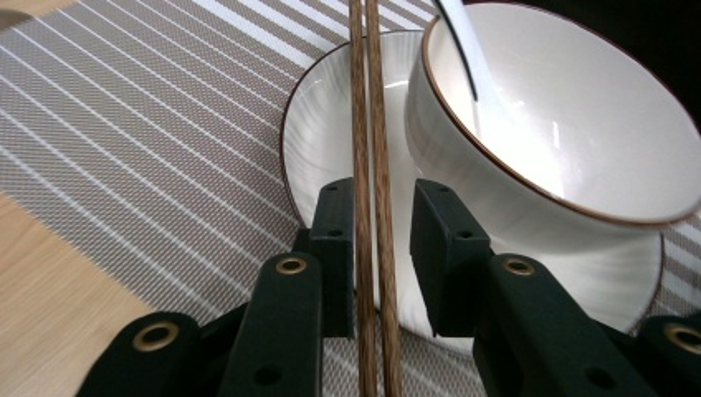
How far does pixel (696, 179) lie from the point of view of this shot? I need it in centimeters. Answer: Relative to the camera, pixel (696, 179) sits at a depth of 12.7 cm.
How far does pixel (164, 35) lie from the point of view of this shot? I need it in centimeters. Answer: Relative to the camera, pixel (164, 35) sits at a depth of 21.2 cm.
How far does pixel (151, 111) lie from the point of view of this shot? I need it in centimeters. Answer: Relative to the camera, pixel (151, 111) sits at a depth of 18.2 cm.
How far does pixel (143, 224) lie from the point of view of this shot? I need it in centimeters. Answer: Relative to the camera, pixel (143, 224) sits at a depth of 15.2 cm.
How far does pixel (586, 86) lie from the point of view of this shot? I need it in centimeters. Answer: Relative to the camera, pixel (586, 86) sits at a depth of 16.5 cm.
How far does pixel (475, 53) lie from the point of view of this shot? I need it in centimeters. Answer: Relative to the camera, pixel (475, 53) sits at a depth of 14.6 cm.
